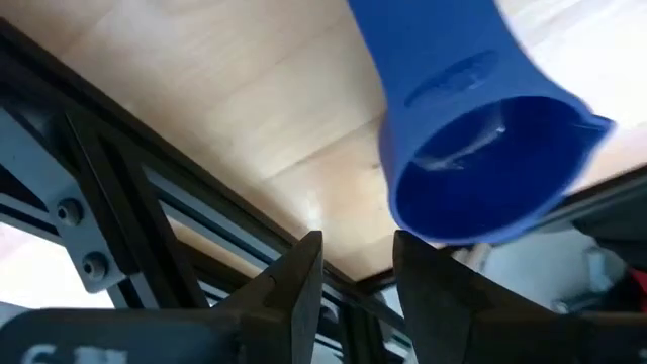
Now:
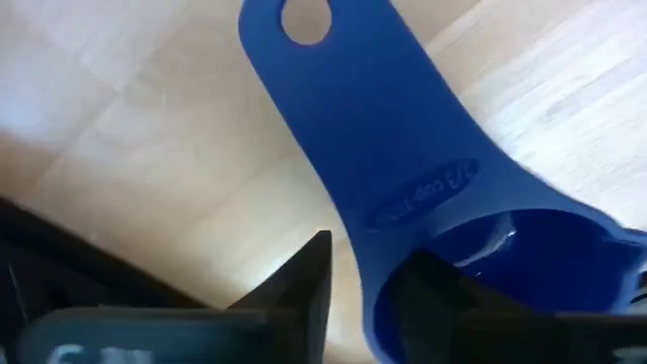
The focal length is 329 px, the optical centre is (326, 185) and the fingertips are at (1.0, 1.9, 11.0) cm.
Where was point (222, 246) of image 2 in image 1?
[246, 126]
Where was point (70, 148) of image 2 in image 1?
[117, 6]
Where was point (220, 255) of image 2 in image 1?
[243, 135]
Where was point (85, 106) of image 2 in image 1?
out of view
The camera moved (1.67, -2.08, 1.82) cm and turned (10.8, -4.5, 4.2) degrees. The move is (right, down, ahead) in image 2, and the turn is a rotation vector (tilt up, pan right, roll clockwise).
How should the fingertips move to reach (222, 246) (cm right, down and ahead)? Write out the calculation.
In image 1: (246, 126)
Lens distortion: small
Without the rotation = (246, 126) rotated by (-10.8, 4.5, -4.2) degrees = (272, 194)
Parallax in y = 194 - 246 = -52 px
Pixels from centre = 194 - 185 = 9 px
Depth = (focal length * move down - pixels from centre * move ahead) / parallax = (329 * (-2.08) - 9 * 1.82) / (-52) = (-684.32 - 16.38) / (-52) = -700.7 / (-52) = 13.5 cm
Right of the camera = (x - centre x) * depth / focal length = (222 - 326) * 13.5 / 329 = -4.3 cm
Down from the camera = (y - centre y) * depth / focal length = (246 - 185) * 13.5 / 329 = 2.5 cm
From the fingertips = (right, down, depth) - fingertips = (-4.3, 2.5, 13.5) - (1.0, 1.9, 11.0) = (-5.3, 0.6, 2.5) cm
If I closed now, would that point be between the fingertips? no
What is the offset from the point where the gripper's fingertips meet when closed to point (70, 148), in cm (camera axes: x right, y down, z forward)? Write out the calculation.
In image 1: (117, 6)
Lens distortion: small
Without the rotation = (117, 6) rotated by (-10.8, 4.5, -4.2) degrees = (156, 98)
Parallax in x = 156 - 70 = 86 px
Pixels from centre = 156 - 326 = -170 px
Depth = (focal length * move right - pixels from centre * move ahead) / parallax = (329 * 1.67 - (-170) * 1.82) / 86 = (549.43 - (-309.4)) / 86 = 858.83 / 86 = 10.0 cm
Right of the camera ≈ -7.9 cm
Down from the camera ≈ -1.2 cm
From the fingertips = (right, down, depth) - fingertips = (-7.9, -1.2, 10.0) - (1.0, 1.9, 11.0) = (-8.9, -3.1, -1.0) cm
If I closed now, would that point be between the fingertips? no
